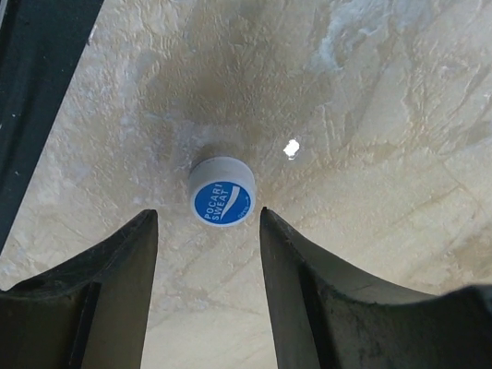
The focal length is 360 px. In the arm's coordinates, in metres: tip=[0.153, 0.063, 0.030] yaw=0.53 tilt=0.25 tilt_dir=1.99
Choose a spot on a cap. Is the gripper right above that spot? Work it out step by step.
Cap: at (222, 193)
Going straight down, the gripper lands at: (206, 204)
Error right in the picture ≈ 0.007 m
Error up in the picture ≈ 0.005 m
Picture right, in the arm's axes = (cos(yaw), sin(yaw)) = (cos(0.53), sin(0.53)) = (0.863, 0.506)
Picture up, in the arm's axes = (-sin(yaw), cos(yaw)) = (-0.506, 0.863)
Move = error right × picture right + error up × picture up = 0.007 × (0.863, 0.506) + 0.005 × (-0.506, 0.863) = (0.004, 0.008) m
Target = tip + move = (0.153, 0.063) + (0.004, 0.008) = (0.157, 0.071) m
Length of the move = √(0.004² + 0.008²) = 0.009 m
Lined up (within 0.02 m)? 0.009 < 0.02, so yes
